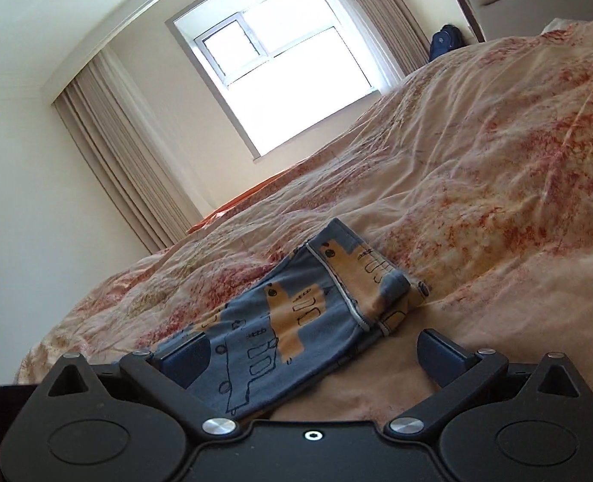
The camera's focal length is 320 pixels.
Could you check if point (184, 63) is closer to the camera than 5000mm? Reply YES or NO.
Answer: YES
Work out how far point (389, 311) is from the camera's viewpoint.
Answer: 15.2cm.
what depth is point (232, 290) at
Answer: Around 34.6cm.
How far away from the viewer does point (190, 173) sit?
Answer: The depth is 272.1cm.
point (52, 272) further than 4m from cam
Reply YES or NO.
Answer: NO
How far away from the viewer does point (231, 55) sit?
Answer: It's about 303.7cm away.
